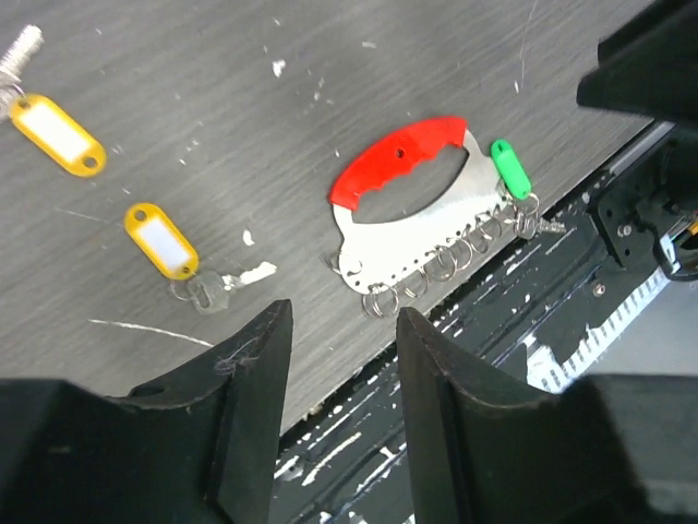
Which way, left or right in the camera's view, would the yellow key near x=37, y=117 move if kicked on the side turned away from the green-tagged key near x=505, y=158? right
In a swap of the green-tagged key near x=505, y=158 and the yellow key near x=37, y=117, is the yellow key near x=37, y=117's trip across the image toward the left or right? right
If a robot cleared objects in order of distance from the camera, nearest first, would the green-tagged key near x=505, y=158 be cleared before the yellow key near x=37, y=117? no
